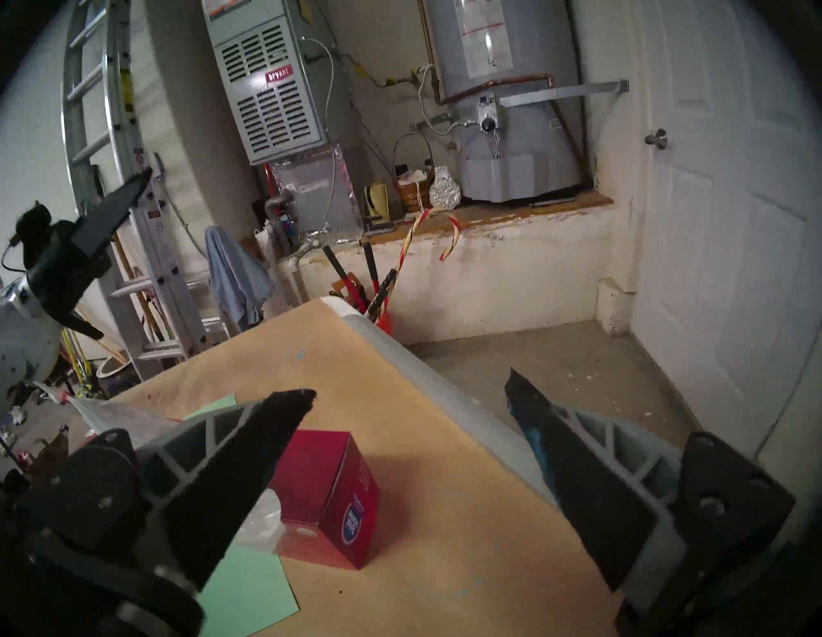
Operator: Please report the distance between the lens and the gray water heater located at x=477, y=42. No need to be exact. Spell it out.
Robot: One hundred ten centimetres.
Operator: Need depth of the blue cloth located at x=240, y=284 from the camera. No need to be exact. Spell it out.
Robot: One hundred twenty centimetres.
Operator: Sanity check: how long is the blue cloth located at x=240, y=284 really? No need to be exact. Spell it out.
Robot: Thirty-three centimetres.
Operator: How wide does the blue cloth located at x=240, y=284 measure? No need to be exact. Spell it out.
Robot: Twenty-one centimetres.
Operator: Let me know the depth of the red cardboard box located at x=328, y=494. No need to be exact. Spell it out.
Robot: Seventeen centimetres.
